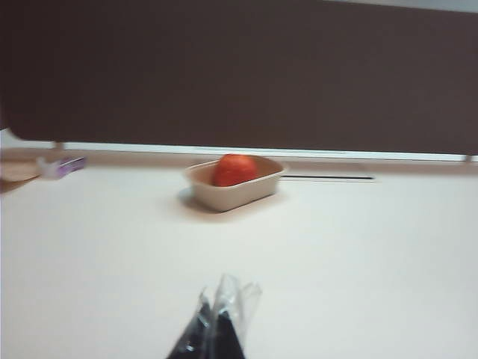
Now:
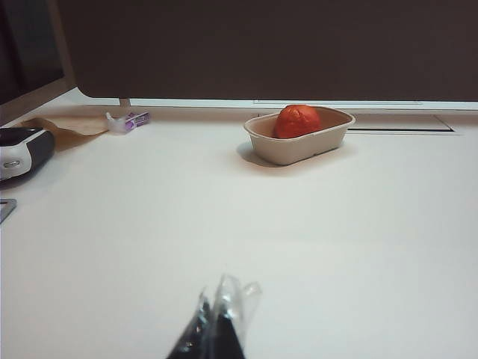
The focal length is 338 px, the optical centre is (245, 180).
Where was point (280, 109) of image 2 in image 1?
[216, 156]
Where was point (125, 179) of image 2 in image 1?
[56, 228]
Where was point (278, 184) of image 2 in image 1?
[216, 231]
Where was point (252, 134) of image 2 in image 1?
[191, 182]
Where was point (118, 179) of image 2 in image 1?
[49, 229]
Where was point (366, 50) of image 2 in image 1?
[295, 106]
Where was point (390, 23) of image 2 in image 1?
[315, 84]
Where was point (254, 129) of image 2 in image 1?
[194, 176]
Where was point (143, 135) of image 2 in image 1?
[78, 181]
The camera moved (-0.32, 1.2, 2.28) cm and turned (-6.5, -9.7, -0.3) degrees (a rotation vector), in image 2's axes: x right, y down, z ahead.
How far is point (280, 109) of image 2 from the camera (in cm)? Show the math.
In image 1: (216, 156)
Lens distortion: small
Corrected for the turn = (216, 156) rotated by (6.5, 9.7, 0.3) degrees = (274, 117)
Parallax in y = 117 - 109 = 8 px, too small to triangulate
Depth by eye ≈ 77.0 cm
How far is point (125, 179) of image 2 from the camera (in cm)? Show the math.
In image 1: (56, 228)
Lens distortion: small
Corrected for the turn = (56, 228) rotated by (6.5, 9.7, 0.3) degrees = (126, 186)
Parallax in y = 186 - 179 = 7 px, too small to triangulate
Depth by eye ≈ 49.1 cm
